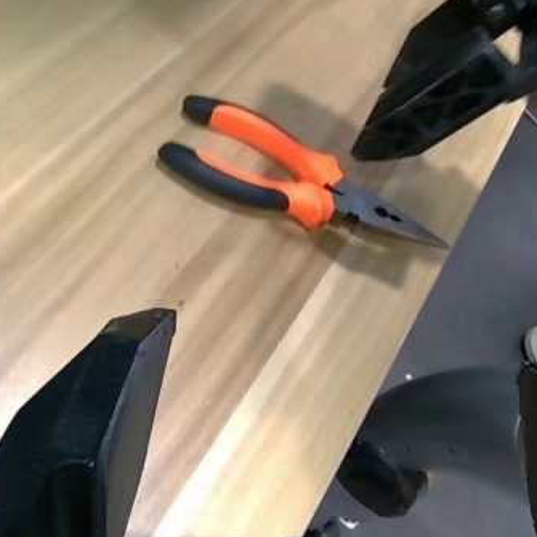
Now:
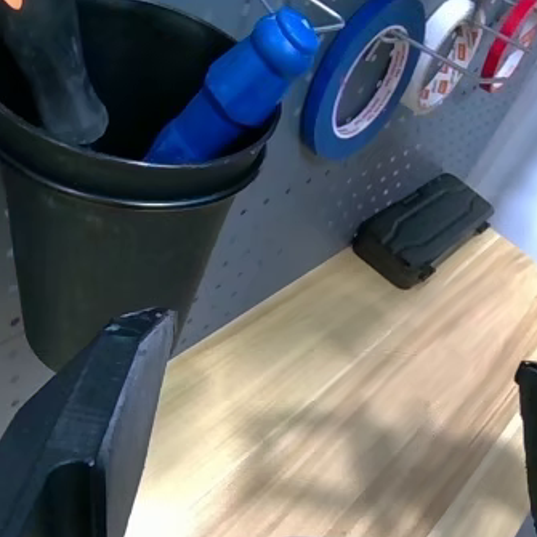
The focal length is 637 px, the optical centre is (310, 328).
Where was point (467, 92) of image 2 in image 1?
out of view
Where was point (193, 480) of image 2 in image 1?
out of view
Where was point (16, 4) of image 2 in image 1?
out of view
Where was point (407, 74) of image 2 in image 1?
out of view
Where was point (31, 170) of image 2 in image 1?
out of view
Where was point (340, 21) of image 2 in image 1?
out of view
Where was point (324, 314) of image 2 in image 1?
out of view
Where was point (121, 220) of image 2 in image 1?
out of view
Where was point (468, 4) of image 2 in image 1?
out of view
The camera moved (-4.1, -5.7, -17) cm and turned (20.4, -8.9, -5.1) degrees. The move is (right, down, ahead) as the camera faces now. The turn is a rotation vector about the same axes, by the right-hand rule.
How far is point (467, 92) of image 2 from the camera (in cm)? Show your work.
Match in image 1: out of view, so can't triangulate
Depth by eye: about 63.7 cm
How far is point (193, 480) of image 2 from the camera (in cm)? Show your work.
Match in image 1: out of view, so can't triangulate
Depth by eye: about 44.8 cm
